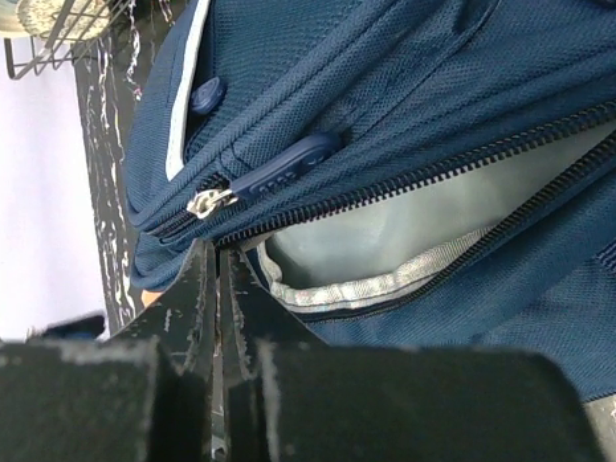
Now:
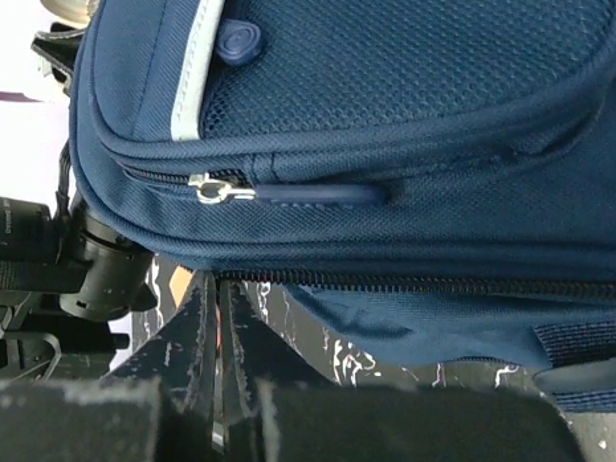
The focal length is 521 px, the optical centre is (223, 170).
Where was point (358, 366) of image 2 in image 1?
hidden
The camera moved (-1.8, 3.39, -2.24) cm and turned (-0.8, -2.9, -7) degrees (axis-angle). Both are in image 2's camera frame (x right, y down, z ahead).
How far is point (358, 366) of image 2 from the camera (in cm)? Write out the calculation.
Match in image 1: hidden, so can't triangulate
Estimated depth ≈ 41.3 cm
